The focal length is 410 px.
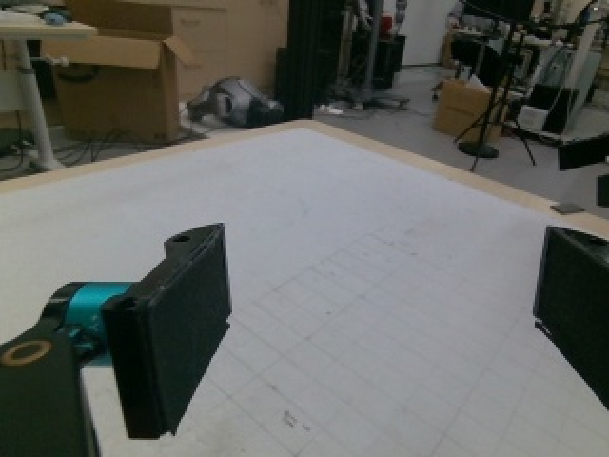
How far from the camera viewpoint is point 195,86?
2791 millimetres

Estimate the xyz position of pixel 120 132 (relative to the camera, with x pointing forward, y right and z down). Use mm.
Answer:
(2257, -953, -504)

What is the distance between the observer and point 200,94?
265.6 centimetres

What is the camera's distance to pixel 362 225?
39.2 cm

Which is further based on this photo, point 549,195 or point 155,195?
point 549,195

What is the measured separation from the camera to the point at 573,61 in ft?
9.531

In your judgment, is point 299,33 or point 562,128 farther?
point 562,128

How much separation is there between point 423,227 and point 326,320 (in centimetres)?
17.0

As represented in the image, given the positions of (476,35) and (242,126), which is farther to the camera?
(476,35)

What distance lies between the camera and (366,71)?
3.412m

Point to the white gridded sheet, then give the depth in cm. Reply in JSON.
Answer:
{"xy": [339, 237], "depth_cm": 37.0}

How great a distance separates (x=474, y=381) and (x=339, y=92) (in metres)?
3.260

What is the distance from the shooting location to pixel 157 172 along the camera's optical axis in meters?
0.456

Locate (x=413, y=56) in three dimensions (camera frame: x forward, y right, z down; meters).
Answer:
(4.612, 1.258, -1.969)

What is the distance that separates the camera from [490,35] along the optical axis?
10.694ft

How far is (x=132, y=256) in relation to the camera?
322 mm

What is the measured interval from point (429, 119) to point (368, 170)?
9.747 feet

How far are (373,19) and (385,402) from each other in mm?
3568
